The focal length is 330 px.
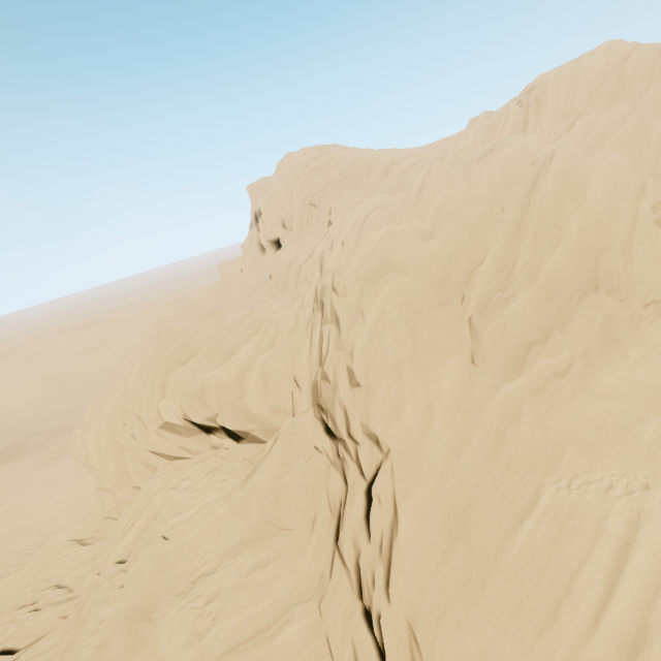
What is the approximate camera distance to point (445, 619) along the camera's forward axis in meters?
6.93

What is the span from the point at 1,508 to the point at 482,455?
48.9m

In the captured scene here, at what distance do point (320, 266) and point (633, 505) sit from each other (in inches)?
452

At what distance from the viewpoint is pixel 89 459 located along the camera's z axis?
719 inches

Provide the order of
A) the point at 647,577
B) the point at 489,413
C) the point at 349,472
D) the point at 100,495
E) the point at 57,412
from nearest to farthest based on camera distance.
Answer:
1. the point at 647,577
2. the point at 489,413
3. the point at 349,472
4. the point at 100,495
5. the point at 57,412

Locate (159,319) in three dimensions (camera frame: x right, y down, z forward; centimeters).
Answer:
(-862, -55, 1667)

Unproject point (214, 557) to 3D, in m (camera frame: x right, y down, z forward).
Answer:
(-4.12, 8.03, 11.71)

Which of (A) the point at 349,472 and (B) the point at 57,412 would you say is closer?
(A) the point at 349,472

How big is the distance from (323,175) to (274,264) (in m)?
7.64

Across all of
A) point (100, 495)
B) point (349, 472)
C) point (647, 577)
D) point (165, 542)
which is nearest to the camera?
point (647, 577)

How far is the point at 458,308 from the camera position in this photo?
11.1 metres

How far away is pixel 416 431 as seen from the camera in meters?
9.15

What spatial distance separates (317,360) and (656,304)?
12091 millimetres

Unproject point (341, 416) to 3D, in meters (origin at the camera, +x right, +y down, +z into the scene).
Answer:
(0.34, 2.71, 10.39)

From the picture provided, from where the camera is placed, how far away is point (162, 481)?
1515cm

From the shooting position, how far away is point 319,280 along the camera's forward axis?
12.4 m

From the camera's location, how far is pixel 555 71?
16.1 metres

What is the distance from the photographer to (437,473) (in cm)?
834

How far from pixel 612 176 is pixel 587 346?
6.76 metres

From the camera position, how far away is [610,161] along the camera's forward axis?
1196cm

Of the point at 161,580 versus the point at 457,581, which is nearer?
the point at 457,581

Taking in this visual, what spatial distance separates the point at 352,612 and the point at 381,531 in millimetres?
2997
